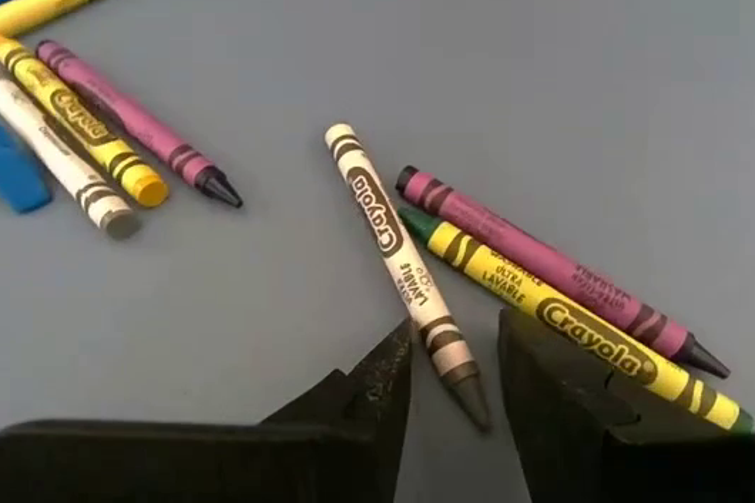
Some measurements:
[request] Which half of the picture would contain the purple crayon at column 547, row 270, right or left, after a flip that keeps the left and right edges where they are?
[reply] right
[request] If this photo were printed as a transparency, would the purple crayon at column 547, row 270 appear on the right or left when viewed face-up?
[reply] right
